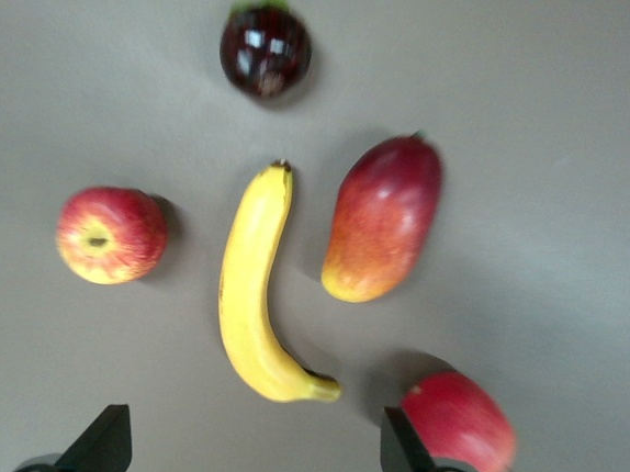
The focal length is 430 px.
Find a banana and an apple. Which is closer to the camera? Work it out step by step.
Banana: pixel (260, 361), depth ≈ 32.3 cm
Apple: pixel (111, 229), depth ≈ 28.4 cm
Depths: 28.4 < 32.3
Closer: apple
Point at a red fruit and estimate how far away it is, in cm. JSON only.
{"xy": [460, 423], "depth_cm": 28.1}
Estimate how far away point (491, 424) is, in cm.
28.3
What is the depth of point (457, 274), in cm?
32.6
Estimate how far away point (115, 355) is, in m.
0.373
